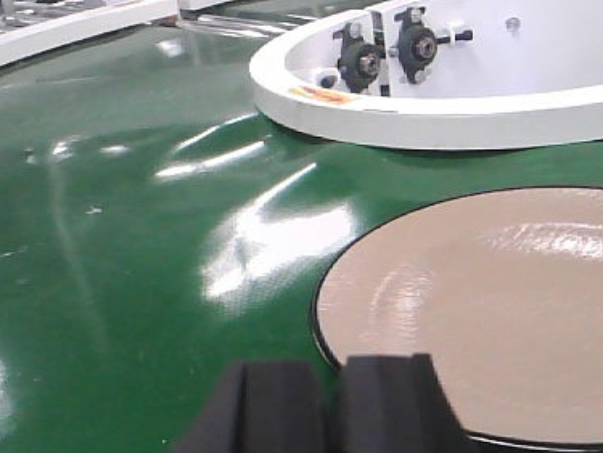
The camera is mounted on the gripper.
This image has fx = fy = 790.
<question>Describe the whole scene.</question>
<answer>A glossy green surface reflects bright overhead lights, with a round beige plate with a dark rim lying on the right. Behind it is a curved white frame with black mechanical fittings mounted on it. Dark, blurry gripper fingers show at the bottom edge.</answer>
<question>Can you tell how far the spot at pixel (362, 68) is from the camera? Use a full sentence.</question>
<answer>Relative to the camera, the spot at pixel (362, 68) sits at a depth of 1.021 metres.</answer>
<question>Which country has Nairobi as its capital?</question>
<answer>Nairobi is the capital of Kenya.</answer>
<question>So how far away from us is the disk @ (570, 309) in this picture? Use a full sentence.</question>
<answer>The estimated depth of the disk @ (570, 309) from the camera is 0.379 metres.</answer>
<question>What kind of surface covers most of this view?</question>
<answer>It is a smooth, shiny green surface that looks like a conveyor belt.</answer>
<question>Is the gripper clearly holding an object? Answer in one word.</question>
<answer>No</answer>
